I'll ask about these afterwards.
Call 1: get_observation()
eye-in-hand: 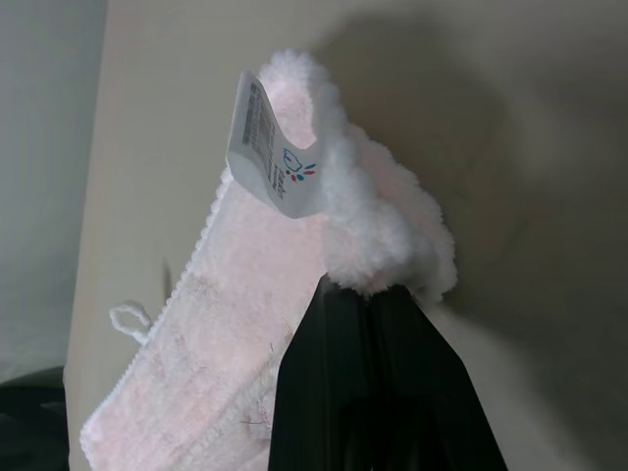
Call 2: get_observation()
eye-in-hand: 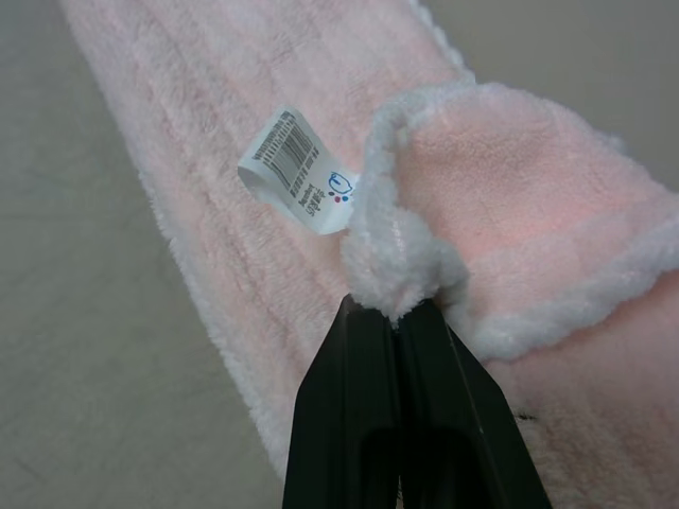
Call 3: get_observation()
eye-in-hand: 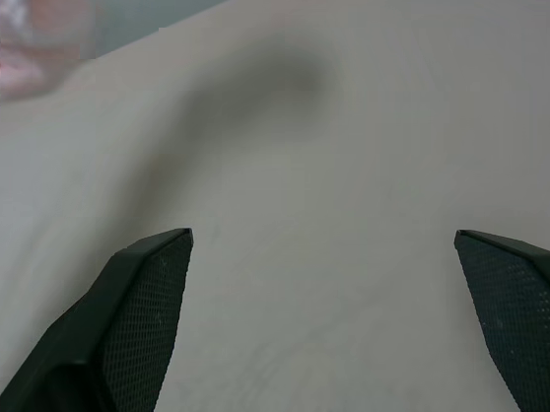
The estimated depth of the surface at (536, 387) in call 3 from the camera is 0.069 m.
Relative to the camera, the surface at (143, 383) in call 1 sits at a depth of 0.233 m.
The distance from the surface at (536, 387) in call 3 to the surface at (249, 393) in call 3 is 0.142 m.
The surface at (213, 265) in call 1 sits 0.161 m from the camera.
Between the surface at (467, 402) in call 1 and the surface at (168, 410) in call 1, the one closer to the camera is the surface at (467, 402) in call 1.
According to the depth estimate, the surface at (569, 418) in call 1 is 0.082 m from the camera.
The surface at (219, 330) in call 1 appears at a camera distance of 0.161 m.
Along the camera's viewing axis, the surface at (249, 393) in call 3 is 0.186 m out.
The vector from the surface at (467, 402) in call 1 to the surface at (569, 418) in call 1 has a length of 0.040 m.
